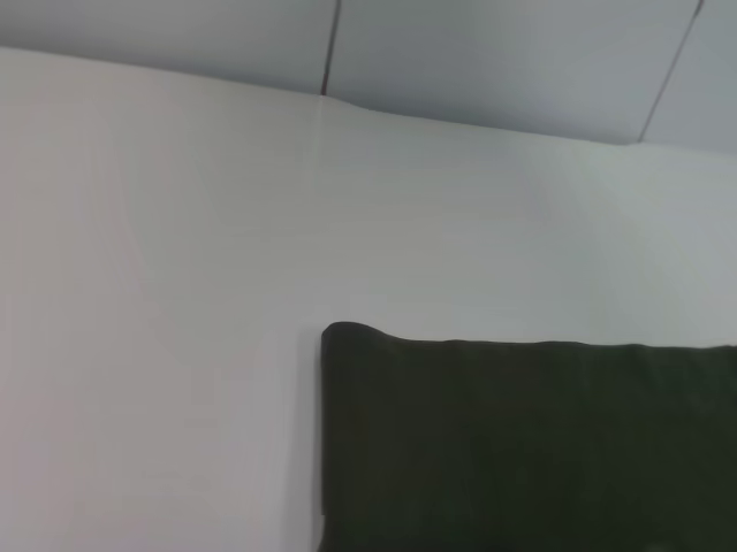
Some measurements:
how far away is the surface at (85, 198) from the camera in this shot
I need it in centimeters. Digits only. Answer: 50.8
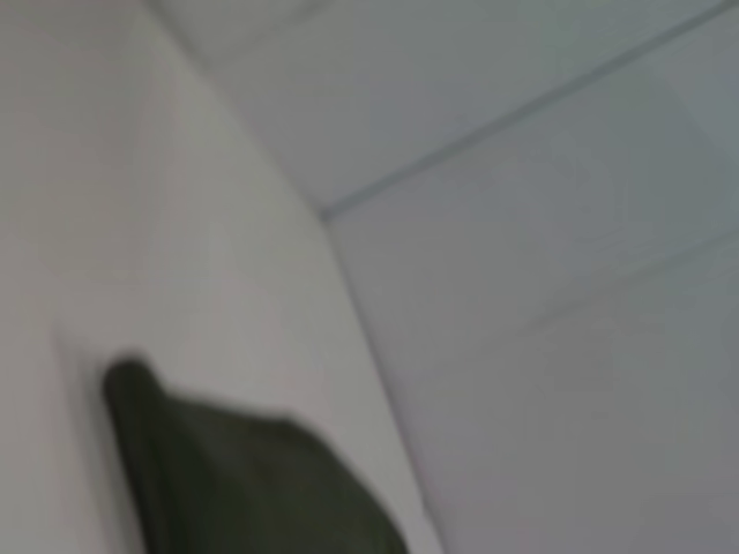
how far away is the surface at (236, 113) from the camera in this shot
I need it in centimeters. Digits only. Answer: 101.8
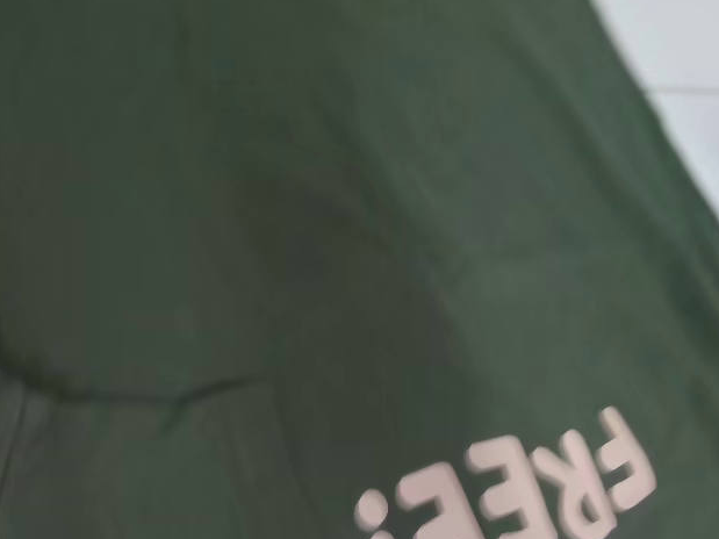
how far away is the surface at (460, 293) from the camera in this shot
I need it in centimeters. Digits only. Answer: 37.0
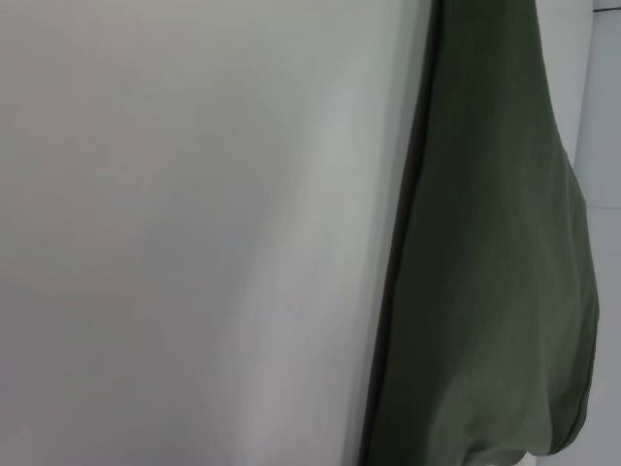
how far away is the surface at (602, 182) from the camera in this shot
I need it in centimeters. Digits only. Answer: 85.8
